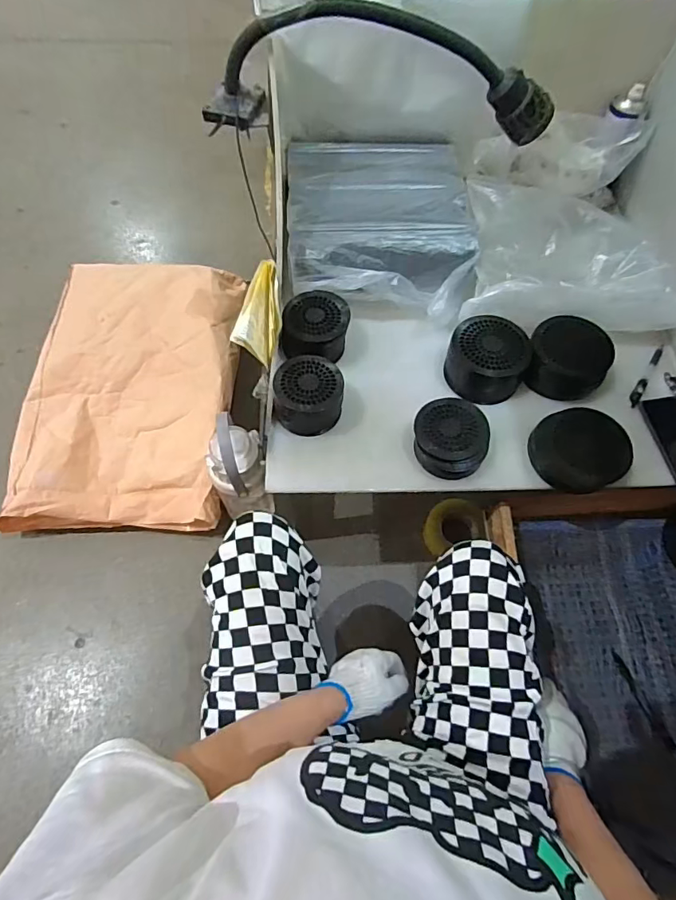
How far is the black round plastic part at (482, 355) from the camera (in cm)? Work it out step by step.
Opposite edges: (486, 315), (486, 405)
True span ~ 14.2 cm
Span in the image = 405 - 315 = 90 px
Focal length ~ 490 px
Distance from the camera = focal length * true span / span in the image = 490 * 14.2 / 90 = 77.3 cm
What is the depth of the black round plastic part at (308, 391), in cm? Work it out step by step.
Opposite edges: (308, 356), (308, 437)
True span ~ 12.1 cm
Span in the image = 437 - 356 = 81 px
Distance from the camera = focal length * true span / span in the image = 490 * 12.1 / 81 = 73.2 cm
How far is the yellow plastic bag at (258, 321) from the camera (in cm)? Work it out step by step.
Opposite edges: (274, 263), (246, 350)
True span ~ 13.6 cm
Span in the image = sqrt((274 - 246)**2 + (350 - 263)**2) = 91 px
Distance from the camera = focal length * true span / span in the image = 490 * 13.6 / 91 = 73.2 cm
